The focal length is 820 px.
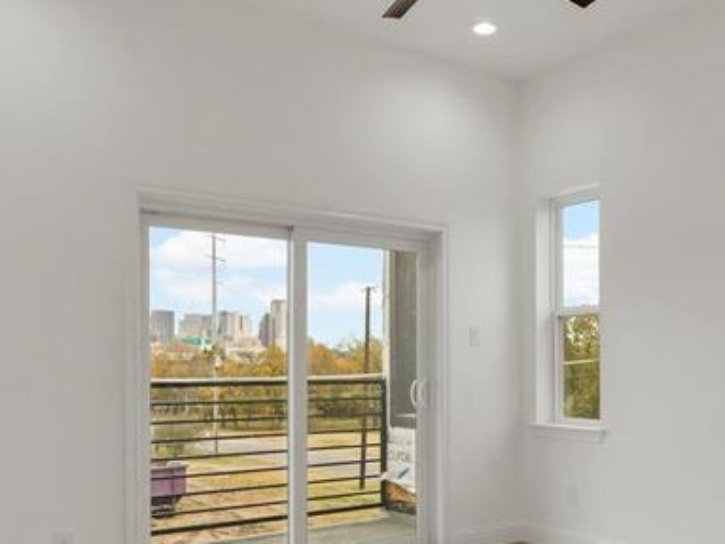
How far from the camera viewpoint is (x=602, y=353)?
4825 mm

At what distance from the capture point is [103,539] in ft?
13.4

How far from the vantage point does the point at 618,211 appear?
4.82 meters

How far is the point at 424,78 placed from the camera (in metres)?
5.34

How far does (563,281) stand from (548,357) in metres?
0.52

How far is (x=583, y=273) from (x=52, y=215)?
306 centimetres

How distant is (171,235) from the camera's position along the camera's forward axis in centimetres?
460

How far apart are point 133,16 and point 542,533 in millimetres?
3775

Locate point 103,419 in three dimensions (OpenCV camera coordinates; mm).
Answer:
(-1230, 731, 4159)

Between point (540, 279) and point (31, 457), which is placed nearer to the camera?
point (31, 457)

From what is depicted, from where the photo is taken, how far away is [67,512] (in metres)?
4.02

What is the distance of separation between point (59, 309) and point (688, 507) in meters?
3.34

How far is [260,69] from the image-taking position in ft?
15.7

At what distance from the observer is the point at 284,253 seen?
4.90 meters

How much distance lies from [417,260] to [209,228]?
53.8 inches

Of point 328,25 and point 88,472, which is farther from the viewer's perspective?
point 328,25

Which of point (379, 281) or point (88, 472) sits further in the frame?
point (379, 281)

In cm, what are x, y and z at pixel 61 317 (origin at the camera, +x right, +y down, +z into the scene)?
(-138, 24, 413)

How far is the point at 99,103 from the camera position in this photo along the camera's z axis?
4.35m

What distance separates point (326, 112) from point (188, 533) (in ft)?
8.10

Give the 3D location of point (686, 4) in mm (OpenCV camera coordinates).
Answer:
(1762, -1443, 4441)
